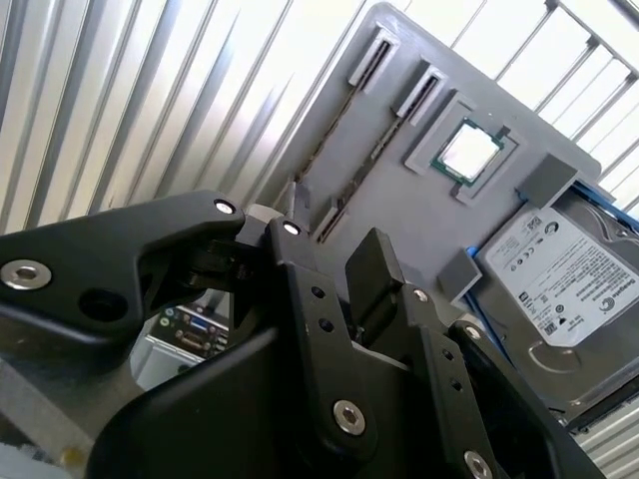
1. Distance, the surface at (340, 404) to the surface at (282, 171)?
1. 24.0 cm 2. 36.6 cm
1
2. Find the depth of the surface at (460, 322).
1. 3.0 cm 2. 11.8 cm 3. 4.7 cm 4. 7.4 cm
2
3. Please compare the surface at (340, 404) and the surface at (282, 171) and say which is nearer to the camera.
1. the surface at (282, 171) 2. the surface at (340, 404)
2
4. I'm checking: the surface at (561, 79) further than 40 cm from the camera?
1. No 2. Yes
1
